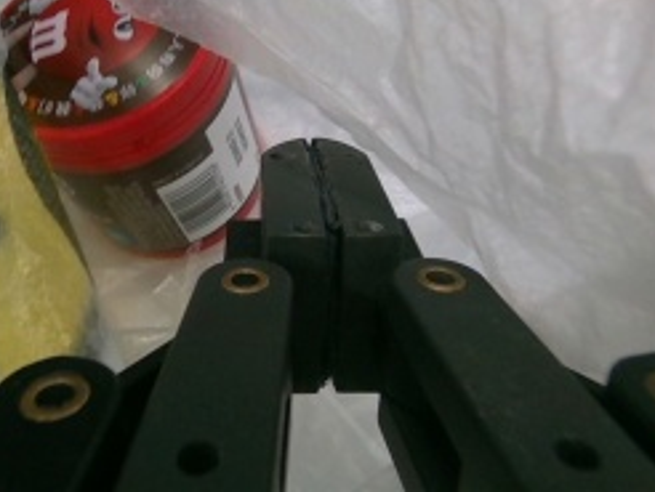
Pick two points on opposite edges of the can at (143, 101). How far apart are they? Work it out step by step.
Physical size ~ 5.0 cm
Edges: (44, 151), (227, 59)
Size in pixels = sqrt((227 - 44)**2 + (151 - 59)**2) = 205 px
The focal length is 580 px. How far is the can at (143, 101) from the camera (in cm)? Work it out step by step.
Depth = focal length * physical size / size in pixels = 580 * 5.0 / 205 = 14.1 cm
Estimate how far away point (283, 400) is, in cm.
5.7
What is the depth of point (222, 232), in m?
0.19
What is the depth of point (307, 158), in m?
0.11
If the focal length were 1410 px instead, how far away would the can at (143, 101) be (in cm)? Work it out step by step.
Depth = focal length * physical size / size in pixels = 1410 * 5.0 / 205 = 34.4 cm
